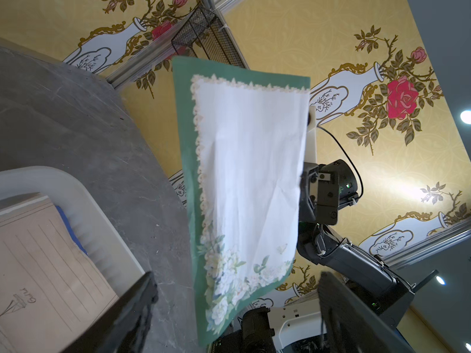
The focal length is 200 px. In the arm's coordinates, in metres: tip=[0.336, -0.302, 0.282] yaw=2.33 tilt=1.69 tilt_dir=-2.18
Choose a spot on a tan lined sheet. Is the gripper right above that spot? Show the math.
Tan lined sheet: at (21, 259)
Spot straight below the gripper: below the image
Gap right in the image ≈ -0.065 m
Gap up in the image ≈ 0.119 m
Image right, in the arm's axes = (cos(yaw), sin(yaw)) = (cos(2.33), sin(2.33)) = (-0.688, 0.725)
Image up, in the arm's axes = (-sin(yaw), cos(yaw)) = (-0.725, -0.688)
Move = gap right × image right + gap up × image up = -0.065 × (-0.688, 0.725) + 0.119 × (-0.725, -0.688) = (-0.042, -0.129) m
New position = tip + move = (0.336, -0.302) + (-0.042, -0.129) = (0.294, -0.431) m
Length of the move = √((-0.042)² + (-0.129)²) = 0.136 m
Lined up (within 0.02 m)? 0.136 ≥ 0.02, so no
